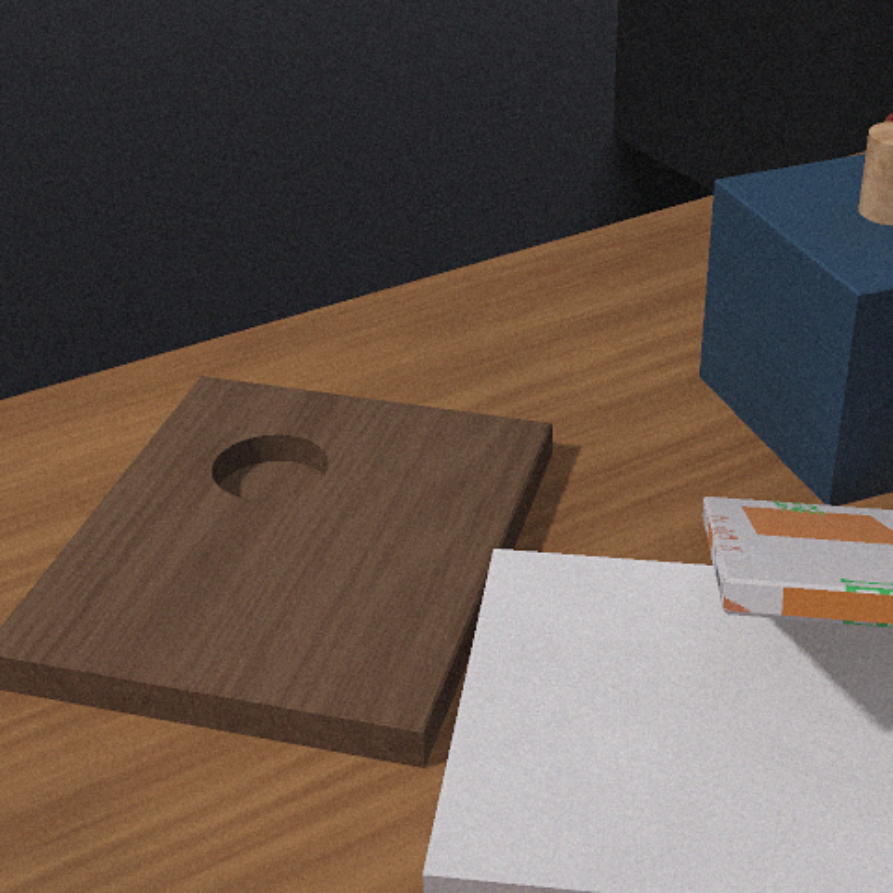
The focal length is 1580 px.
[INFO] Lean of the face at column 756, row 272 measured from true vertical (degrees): 0
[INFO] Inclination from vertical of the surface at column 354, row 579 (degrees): 90
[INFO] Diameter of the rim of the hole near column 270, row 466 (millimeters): 23
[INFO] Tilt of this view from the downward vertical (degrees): 56
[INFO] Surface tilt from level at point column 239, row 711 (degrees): 90
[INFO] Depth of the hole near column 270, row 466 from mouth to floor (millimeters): 7
